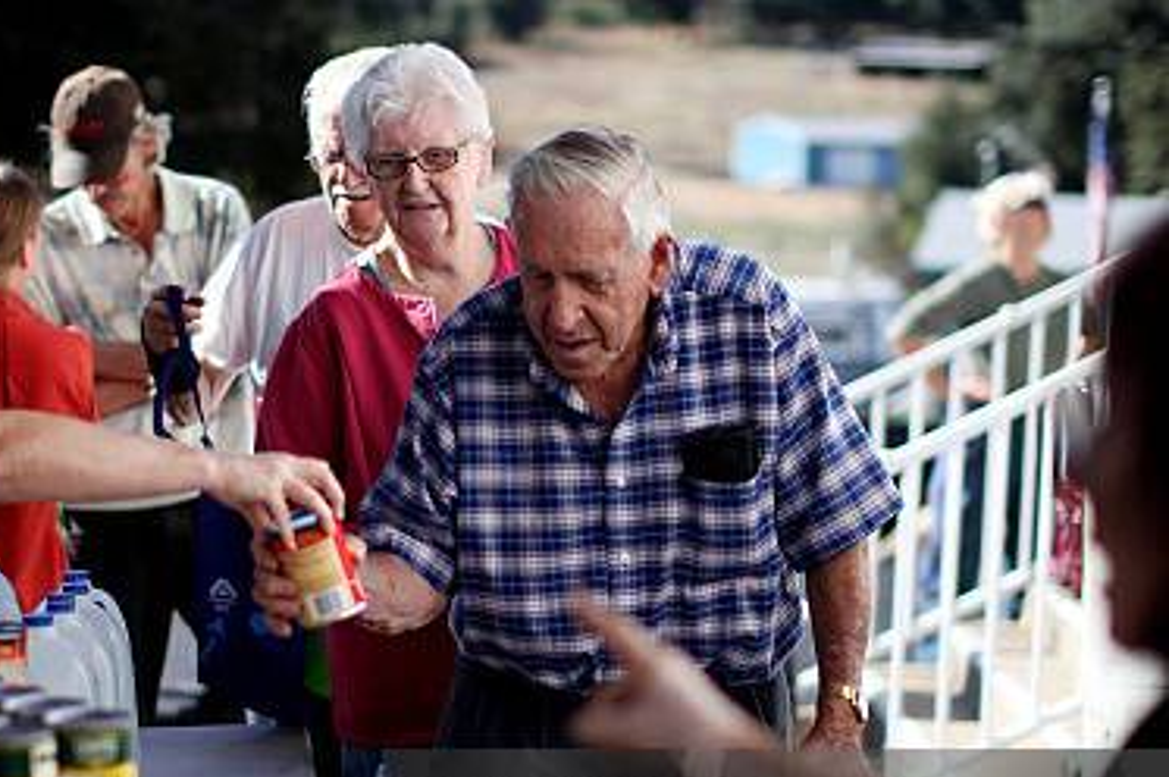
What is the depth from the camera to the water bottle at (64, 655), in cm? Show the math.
Edges: (42, 610), (68, 696)
True span parallel to the image plane ≈ 13.0 cm
Span in the image = √((68 − 42)² + (696 − 610)²) = 90 px
Focal length ≈ 2910 px
Distance from the camera = focal length × true span / span in the image = 2910 × 13.0 / 90 = 420.3 cm
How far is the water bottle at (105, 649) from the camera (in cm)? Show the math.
Edges: (80, 568), (124, 708)
True span parallel to the image plane ≈ 23.9 cm
Span in the image = √((124 − 80)² + (708 − 568)²) = 147 px
Distance from the camera = focal length × true span / span in the image = 2910 × 23.9 / 147 = 473.1 cm
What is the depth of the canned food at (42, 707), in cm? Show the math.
Edges: (7, 701), (80, 715)
True span parallel to the image plane ≈ 7.9 cm
Span in the image = √((80 − 7)² + (715 − 701)²) = 74 px
Distance from the camera = focal length × true span / span in the image = 2910 × 7.9 / 74 = 310.7 cm
